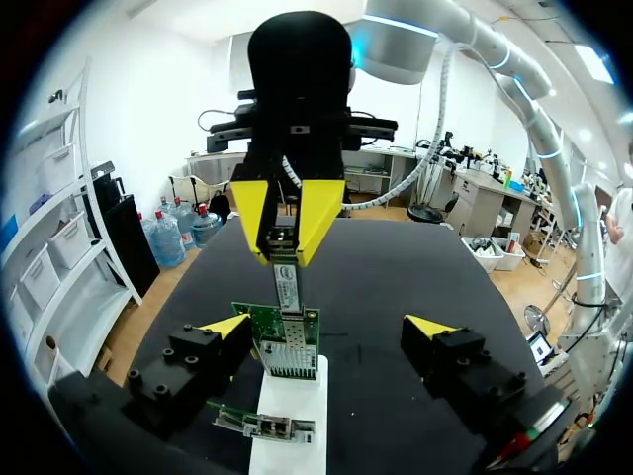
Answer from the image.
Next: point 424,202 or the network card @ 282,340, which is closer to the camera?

network card @ 282,340

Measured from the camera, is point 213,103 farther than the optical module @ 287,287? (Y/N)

Y

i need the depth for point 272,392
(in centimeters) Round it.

20

